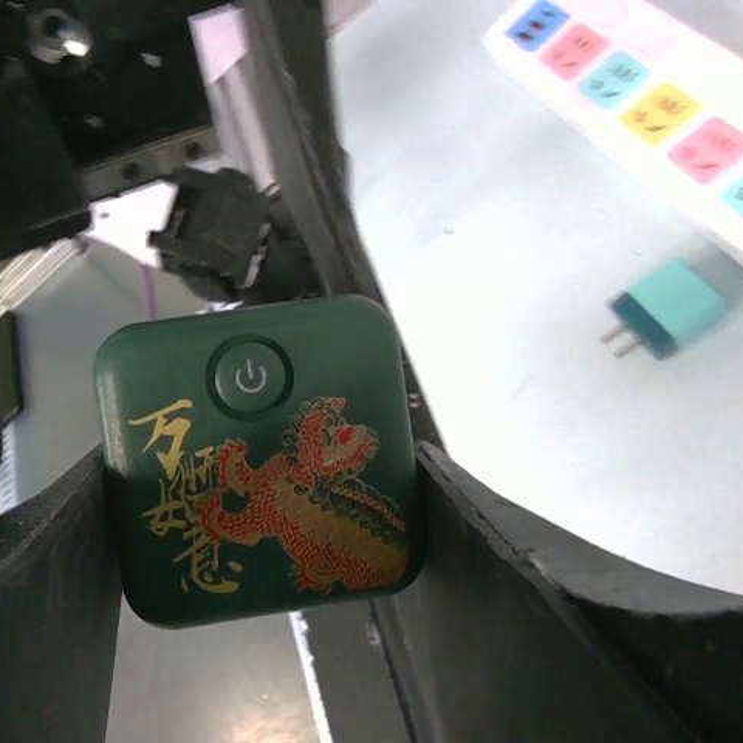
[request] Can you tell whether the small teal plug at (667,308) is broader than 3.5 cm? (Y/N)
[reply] Y
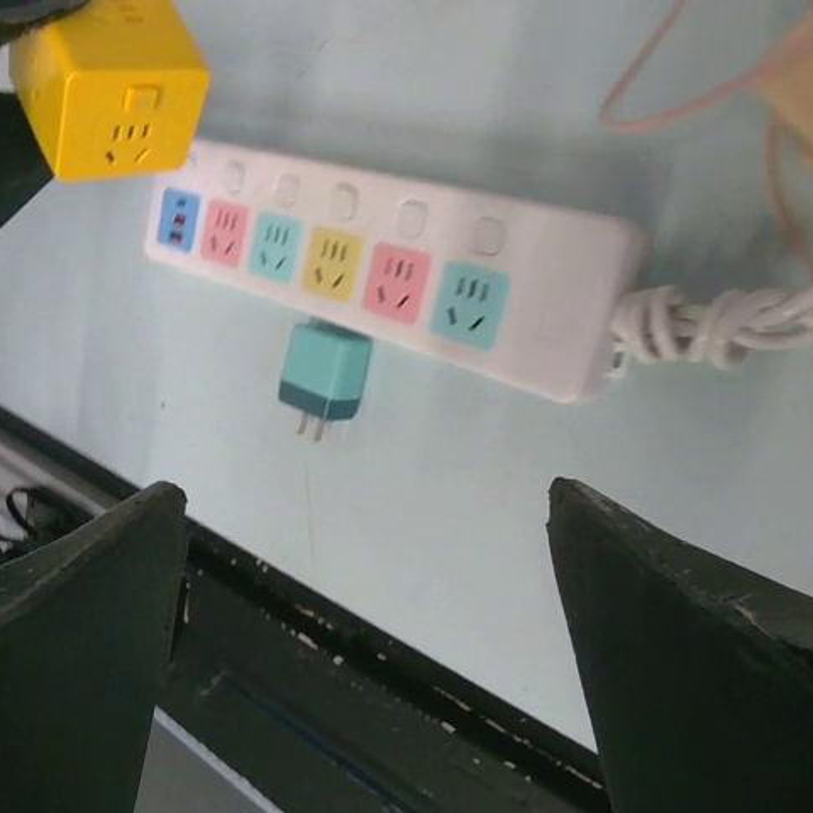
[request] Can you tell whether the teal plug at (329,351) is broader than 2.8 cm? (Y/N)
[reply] Y
